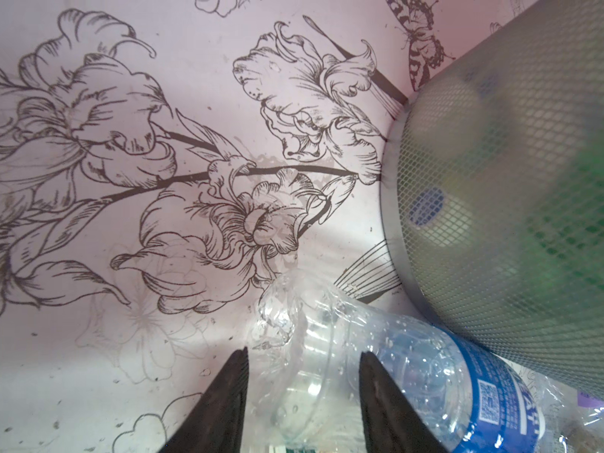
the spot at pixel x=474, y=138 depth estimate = 12.1 cm.
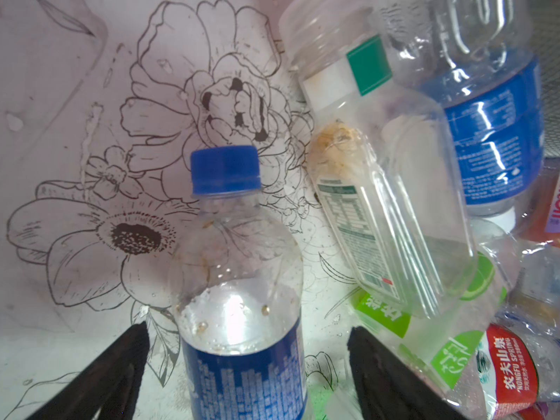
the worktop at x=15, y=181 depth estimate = 8.5 cm.
